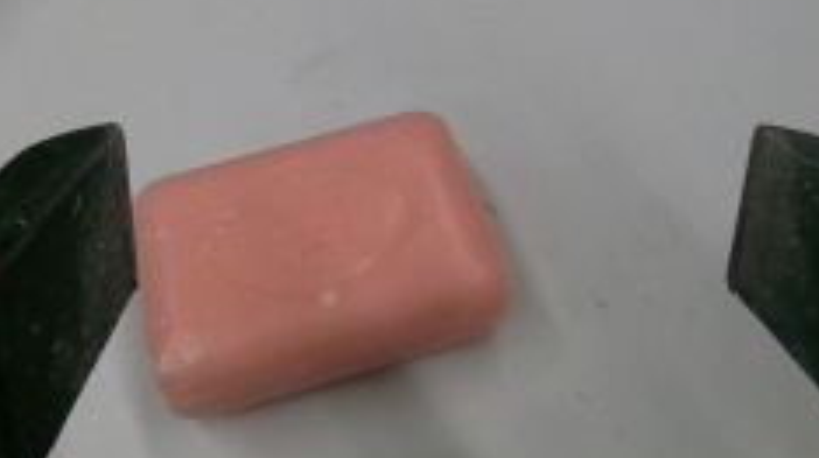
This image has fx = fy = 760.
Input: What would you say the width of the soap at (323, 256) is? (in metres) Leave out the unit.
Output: 0.053
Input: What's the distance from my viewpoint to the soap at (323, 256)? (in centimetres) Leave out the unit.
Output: 16.0
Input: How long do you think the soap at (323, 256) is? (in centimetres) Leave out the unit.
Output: 7.5
